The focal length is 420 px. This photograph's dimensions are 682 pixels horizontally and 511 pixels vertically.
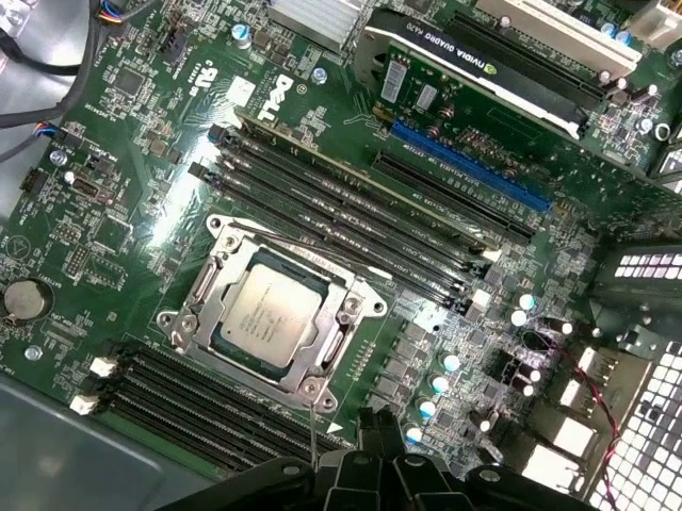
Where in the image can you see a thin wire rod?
[312,431]

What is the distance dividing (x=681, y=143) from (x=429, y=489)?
22.5 cm

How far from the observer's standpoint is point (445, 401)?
0.713 feet

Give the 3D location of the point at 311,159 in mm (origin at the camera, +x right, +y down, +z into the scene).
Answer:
(-13, -48, 195)

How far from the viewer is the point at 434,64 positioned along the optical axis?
5.81 inches

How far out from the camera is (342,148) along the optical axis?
21.7cm

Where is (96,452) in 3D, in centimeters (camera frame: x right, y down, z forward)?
(-11.4, 9.0, 19.7)

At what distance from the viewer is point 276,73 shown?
21.7 centimetres

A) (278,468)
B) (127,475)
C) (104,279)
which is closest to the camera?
(278,468)

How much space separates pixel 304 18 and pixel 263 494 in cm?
20.7

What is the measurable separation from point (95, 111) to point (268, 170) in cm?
9.4

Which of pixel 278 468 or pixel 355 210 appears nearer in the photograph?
pixel 278 468

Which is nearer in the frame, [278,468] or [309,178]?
[278,468]

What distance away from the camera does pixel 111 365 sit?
7.76 inches

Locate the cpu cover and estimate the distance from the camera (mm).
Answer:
(194, 303), 209 mm

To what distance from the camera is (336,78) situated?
0.713 feet

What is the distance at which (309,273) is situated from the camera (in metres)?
0.213

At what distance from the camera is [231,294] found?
0.209m

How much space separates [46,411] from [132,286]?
0.072 m
